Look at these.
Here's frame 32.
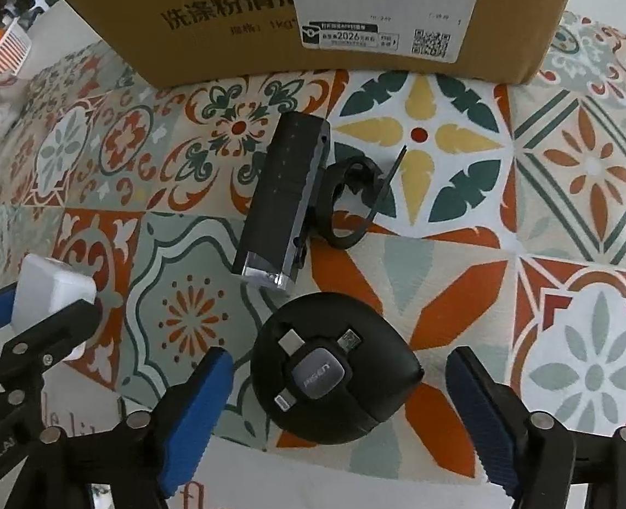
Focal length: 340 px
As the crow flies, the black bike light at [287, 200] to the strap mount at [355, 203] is 36 millimetres.
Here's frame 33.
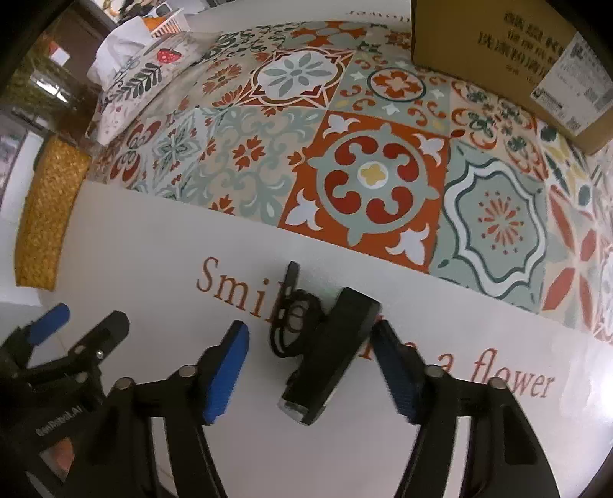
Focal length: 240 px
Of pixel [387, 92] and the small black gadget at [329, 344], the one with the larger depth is pixel [387, 92].
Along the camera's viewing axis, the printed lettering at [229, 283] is 146 millimetres out.
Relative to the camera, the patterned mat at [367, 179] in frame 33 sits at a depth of 137 millimetres.
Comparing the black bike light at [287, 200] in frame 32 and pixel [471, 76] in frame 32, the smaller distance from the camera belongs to the black bike light at [287, 200] in frame 32.
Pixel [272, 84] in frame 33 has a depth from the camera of 170 millimetres.
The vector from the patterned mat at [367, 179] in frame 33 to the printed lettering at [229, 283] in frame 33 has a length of 109 millimetres.
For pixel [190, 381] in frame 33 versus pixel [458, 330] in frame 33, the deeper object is pixel [458, 330] in frame 33.
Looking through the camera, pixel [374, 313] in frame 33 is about 103 millimetres away.
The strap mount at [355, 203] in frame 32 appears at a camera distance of 143 millimetres.
